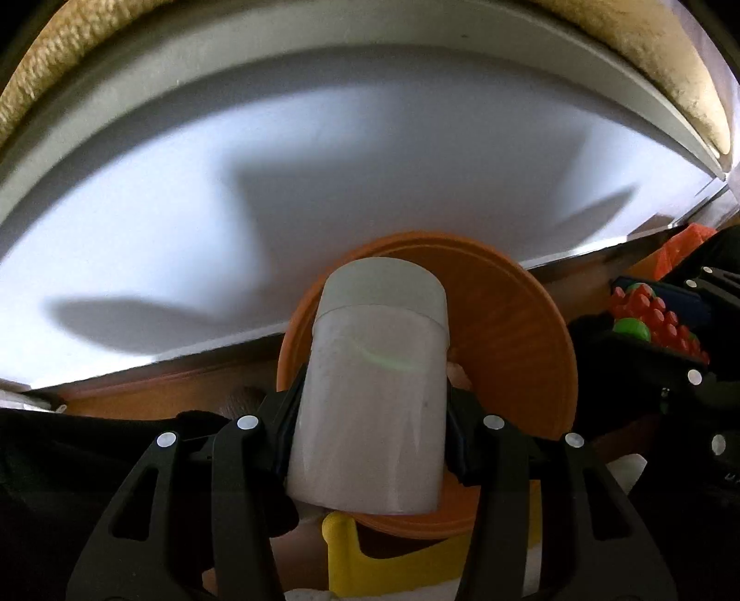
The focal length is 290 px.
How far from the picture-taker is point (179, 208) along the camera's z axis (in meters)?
0.119

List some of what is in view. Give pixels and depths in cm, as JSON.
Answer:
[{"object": "white cylindrical container", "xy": [375, 398], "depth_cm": 7.1}, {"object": "orange bin", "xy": [532, 333], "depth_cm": 23.9}]

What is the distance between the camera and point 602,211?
28.9cm

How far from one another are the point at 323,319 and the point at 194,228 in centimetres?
11.1

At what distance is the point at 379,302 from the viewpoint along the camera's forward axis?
0.279 feet

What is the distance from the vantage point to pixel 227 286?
8.53 inches

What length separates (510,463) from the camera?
59 mm

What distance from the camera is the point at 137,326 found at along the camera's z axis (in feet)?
0.708

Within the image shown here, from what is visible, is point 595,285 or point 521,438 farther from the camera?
point 595,285

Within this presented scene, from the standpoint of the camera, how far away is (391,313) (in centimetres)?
8.4

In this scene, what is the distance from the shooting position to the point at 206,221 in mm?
138

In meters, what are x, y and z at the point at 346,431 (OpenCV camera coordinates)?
(-0.006, 0.033, 0.066)

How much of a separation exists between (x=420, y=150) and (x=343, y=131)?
47 mm

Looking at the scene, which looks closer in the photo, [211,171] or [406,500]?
[406,500]

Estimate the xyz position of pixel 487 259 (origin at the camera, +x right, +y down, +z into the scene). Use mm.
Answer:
(97, -35, 224)

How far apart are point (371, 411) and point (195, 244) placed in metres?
0.152

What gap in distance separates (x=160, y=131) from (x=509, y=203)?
0.832ft

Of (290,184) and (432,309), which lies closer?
(432,309)
